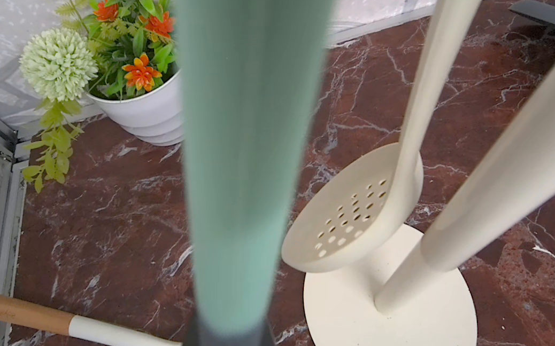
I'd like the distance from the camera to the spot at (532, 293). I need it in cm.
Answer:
34
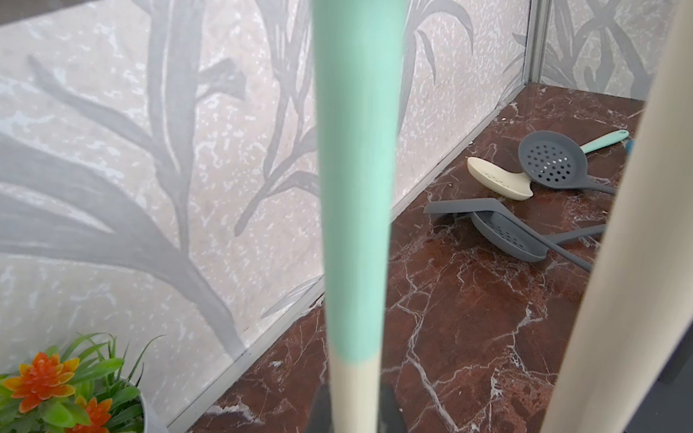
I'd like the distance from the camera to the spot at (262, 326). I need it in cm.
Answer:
47
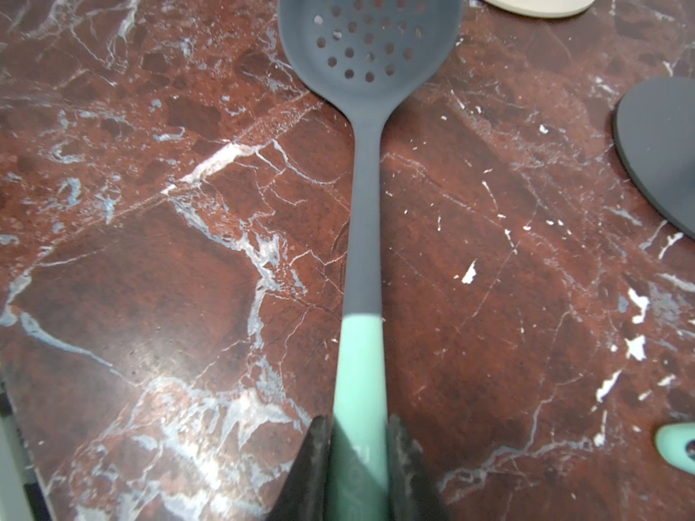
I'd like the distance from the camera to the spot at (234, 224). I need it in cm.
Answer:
15
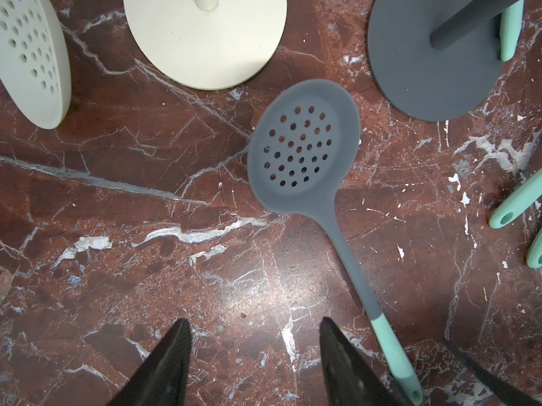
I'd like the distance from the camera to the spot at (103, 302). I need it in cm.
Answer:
20
